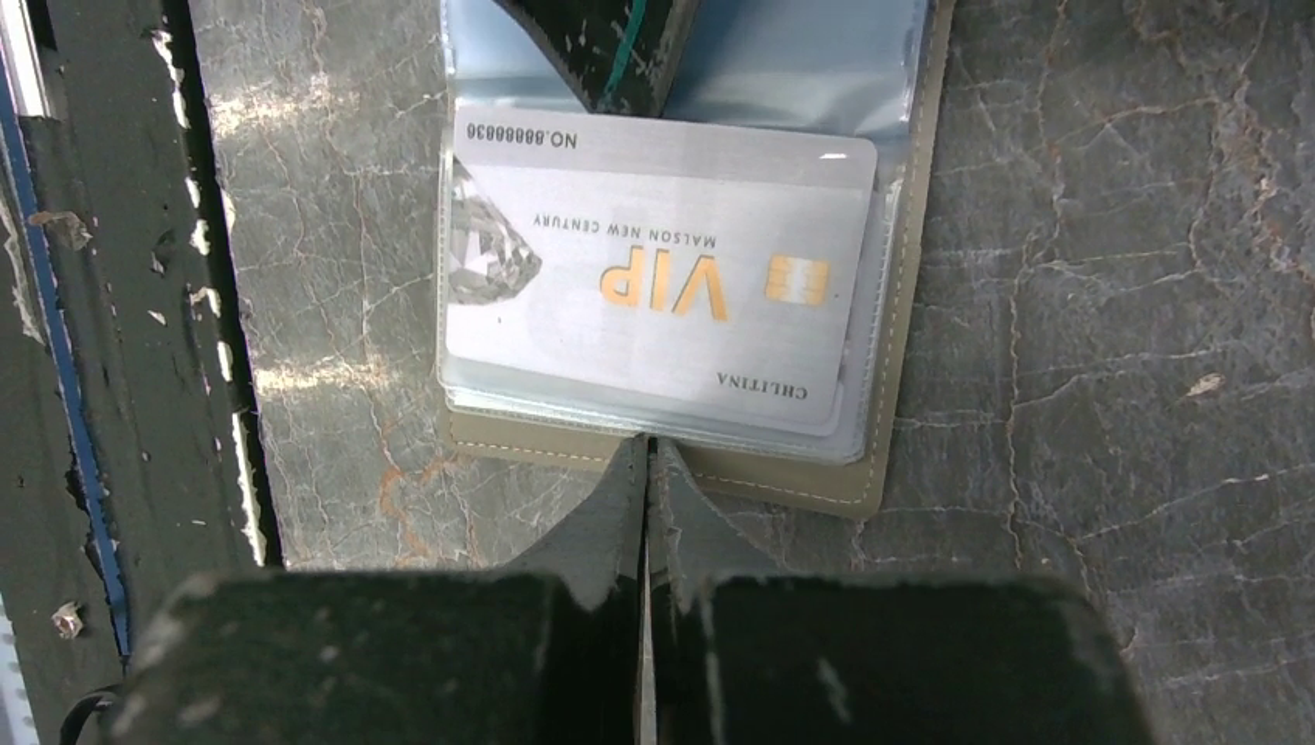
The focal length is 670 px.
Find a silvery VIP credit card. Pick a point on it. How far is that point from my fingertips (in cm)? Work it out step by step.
Where the fingertips would meet: pixel (647, 450), depth ≈ 15.0 cm
Silvery VIP credit card: pixel (655, 239), depth ≈ 13.4 cm
Ahead = object depth − fingertip depth = 13.4 − 15.0 = -1.6 cm
Right of the fingertips ≈ 0.2 cm
Down from the fingertips ≈ -4.4 cm
Distance = √(ahead² + right² + down²) = √((-1.6)² + 0.2² + (-4.4)²) = 4.7 cm
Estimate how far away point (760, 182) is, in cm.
12.8
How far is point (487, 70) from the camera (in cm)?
13.9
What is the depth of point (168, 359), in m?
0.19
